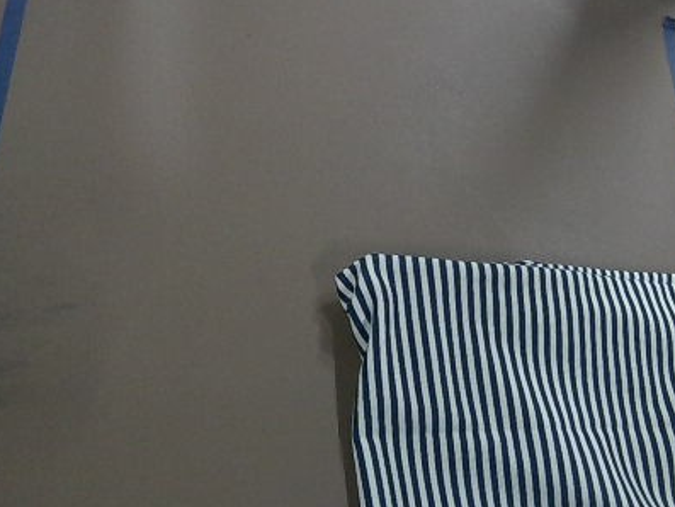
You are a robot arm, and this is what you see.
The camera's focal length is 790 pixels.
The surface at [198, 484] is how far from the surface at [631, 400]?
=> approx 20.9 cm
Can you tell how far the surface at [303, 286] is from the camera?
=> Looks like 36.0 cm.
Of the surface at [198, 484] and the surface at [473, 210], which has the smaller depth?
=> I'd say the surface at [198, 484].
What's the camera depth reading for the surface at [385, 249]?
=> The surface at [385, 249] sits about 38.3 cm away.
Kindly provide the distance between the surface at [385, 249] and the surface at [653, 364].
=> Roughly 14.9 cm in a straight line.
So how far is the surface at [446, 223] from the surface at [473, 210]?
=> Approximately 1.8 cm.
